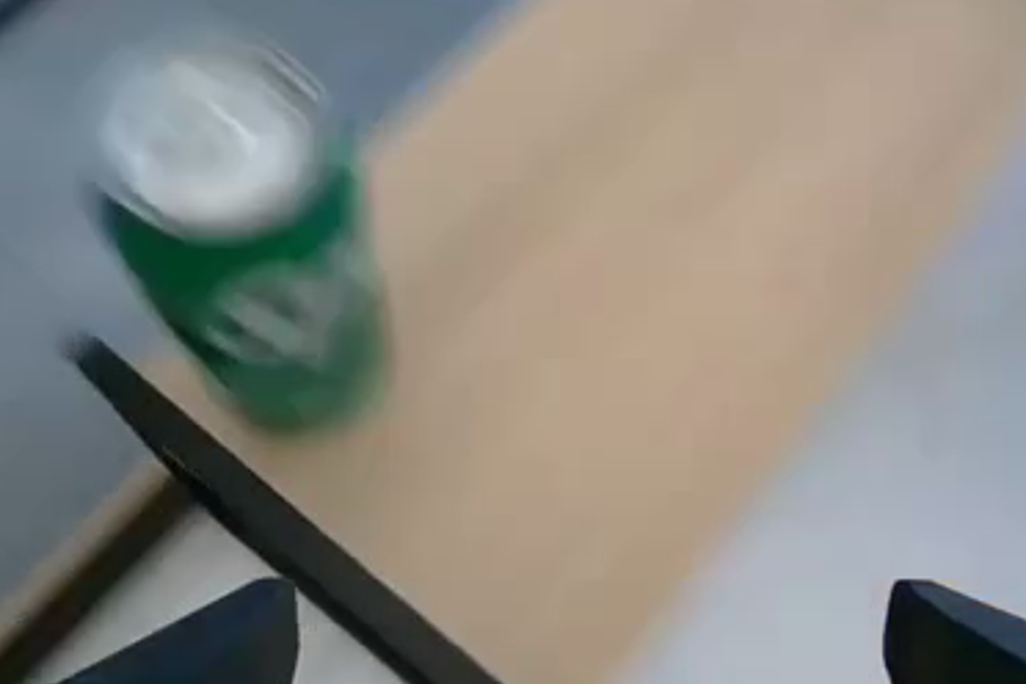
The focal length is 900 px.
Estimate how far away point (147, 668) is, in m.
0.080
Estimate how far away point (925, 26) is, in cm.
37.4
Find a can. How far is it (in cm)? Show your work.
Pixel: (230, 199)
Endpoints: (123, 258), (358, 211)
Span in the image = √((358 − 123)² + (258 − 211)²) = 240 px
True span ≈ 5.7 cm
Distance from the camera = focal length × true span / span in the image = 900 × 5.7 / 240 = 21.4 cm
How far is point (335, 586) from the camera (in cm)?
28.0
